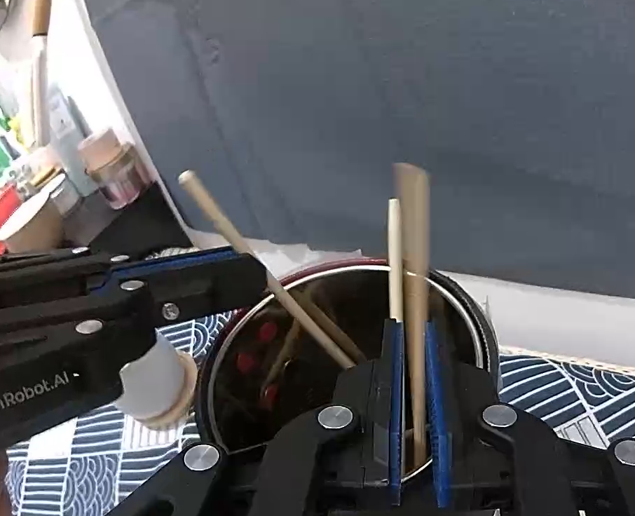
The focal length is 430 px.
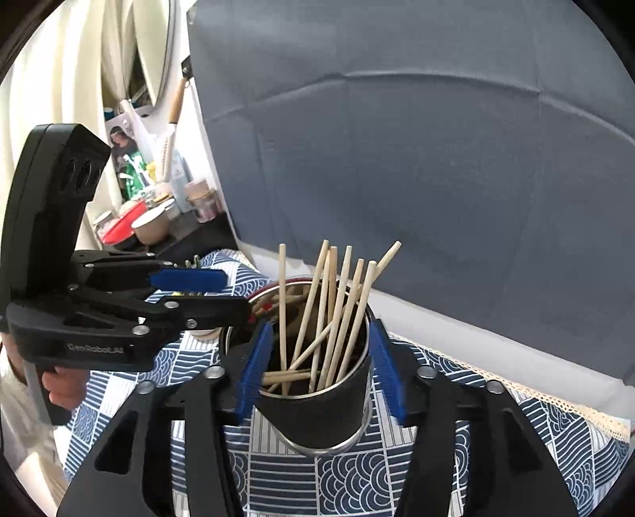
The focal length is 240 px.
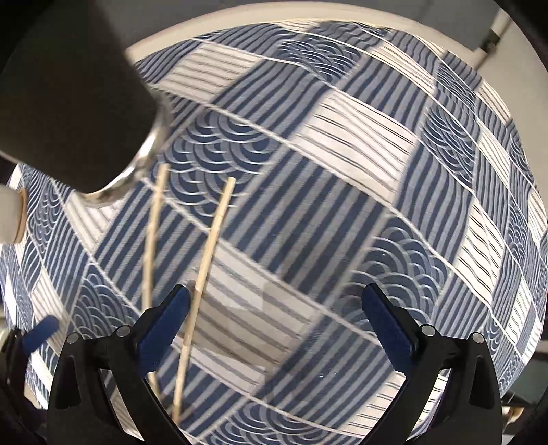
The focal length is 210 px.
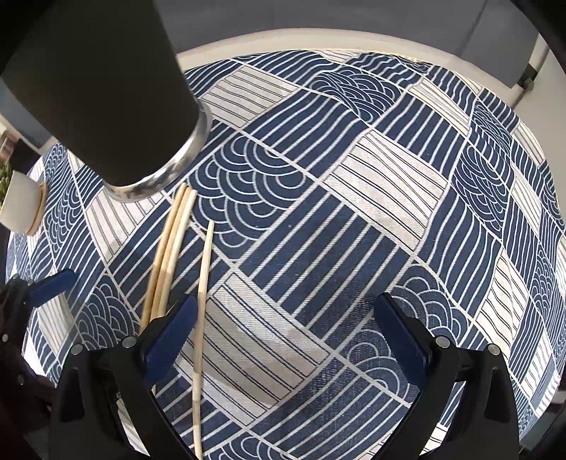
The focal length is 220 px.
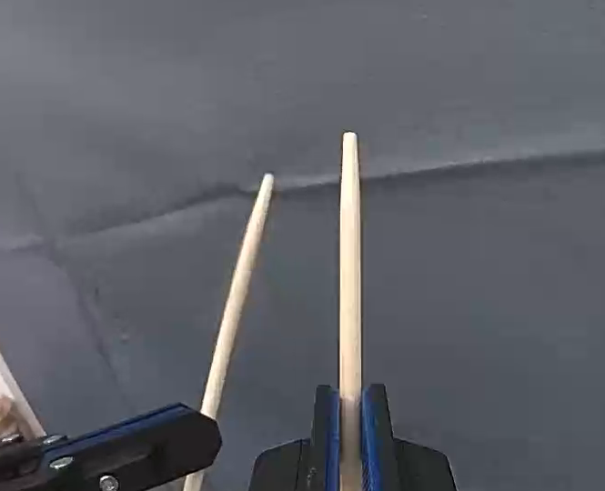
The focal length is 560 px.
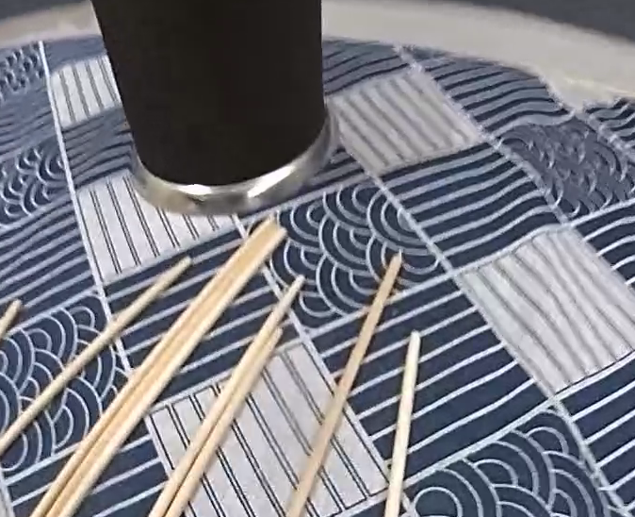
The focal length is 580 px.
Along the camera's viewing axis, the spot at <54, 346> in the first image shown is 82 millimeters out.
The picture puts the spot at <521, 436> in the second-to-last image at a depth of 307 millimeters.
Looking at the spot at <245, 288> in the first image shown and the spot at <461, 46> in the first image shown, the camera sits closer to the spot at <245, 288> in the first image shown.
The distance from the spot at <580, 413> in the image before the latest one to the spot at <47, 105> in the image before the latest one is 394 millimeters.
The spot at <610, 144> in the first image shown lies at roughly 203 millimeters from the camera.
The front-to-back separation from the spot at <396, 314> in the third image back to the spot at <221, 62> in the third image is 70 millimeters.
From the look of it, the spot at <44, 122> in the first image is 427 millimeters from the camera.
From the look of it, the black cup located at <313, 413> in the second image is 134 millimeters from the camera.
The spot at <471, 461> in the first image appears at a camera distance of 67 millimeters.
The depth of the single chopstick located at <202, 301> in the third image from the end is 117 millimeters.
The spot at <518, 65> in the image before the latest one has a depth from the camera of 228 millimeters.
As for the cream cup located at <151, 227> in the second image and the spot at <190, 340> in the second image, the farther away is the cream cup located at <151, 227> in the second image.
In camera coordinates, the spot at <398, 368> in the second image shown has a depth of 81 millimeters.
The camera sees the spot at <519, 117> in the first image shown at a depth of 229 millimeters.
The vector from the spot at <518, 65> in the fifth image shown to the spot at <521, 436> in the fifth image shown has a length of 215 millimeters.
